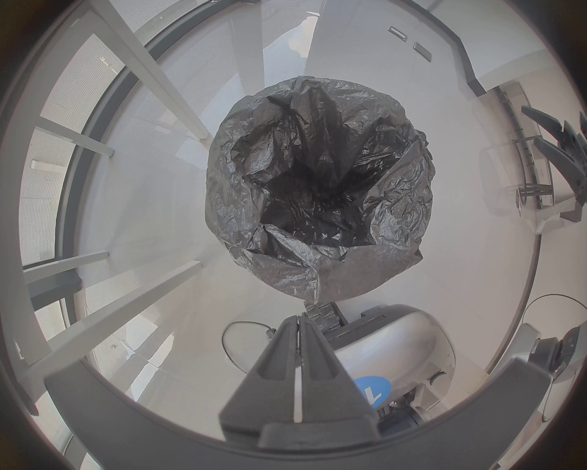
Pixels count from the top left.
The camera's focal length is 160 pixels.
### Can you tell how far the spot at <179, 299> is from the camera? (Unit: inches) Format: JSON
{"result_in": 14.1}

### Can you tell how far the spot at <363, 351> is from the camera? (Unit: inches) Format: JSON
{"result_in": 7.1}

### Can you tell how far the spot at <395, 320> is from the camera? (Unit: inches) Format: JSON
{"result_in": 7.8}

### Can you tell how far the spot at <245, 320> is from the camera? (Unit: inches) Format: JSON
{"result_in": 15.0}

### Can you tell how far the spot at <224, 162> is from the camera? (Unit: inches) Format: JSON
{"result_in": 4.4}

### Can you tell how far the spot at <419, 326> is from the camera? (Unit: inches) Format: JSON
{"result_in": 7.5}

